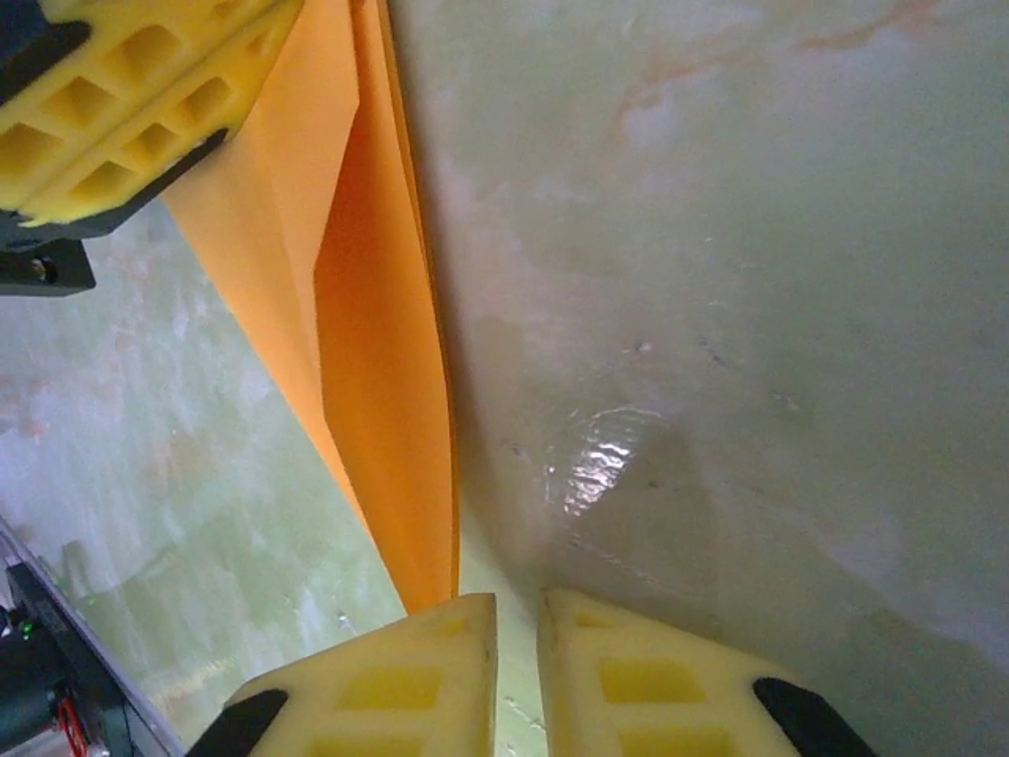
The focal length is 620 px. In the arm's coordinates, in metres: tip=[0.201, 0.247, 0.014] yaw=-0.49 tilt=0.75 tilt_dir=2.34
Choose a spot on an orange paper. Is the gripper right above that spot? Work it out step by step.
Orange paper: at (300, 220)
Where the gripper would land: (537, 608)
Gap right in the image ≈ -0.047 m
Gap up in the image ≈ 0.061 m
Image right, in the arm's axes = (cos(yaw), sin(yaw)) = (cos(-0.49), sin(-0.49)) = (0.882, -0.471)
Image up, in the arm's axes = (-sin(yaw), cos(yaw)) = (0.471, 0.882)
Move = gap right * image right + gap up * image up = -0.047 * (0.882, -0.471) + 0.061 * (0.471, 0.882) = (-0.013, 0.076) m
Target = tip + move = (0.201, 0.247) + (-0.013, 0.076) = (0.188, 0.323) m
Length of the move = sqrt((-0.013)^2 + 0.076^2) = 0.077 m
Lined up (within 0.02 m)? 0.077 >= 0.02, so no
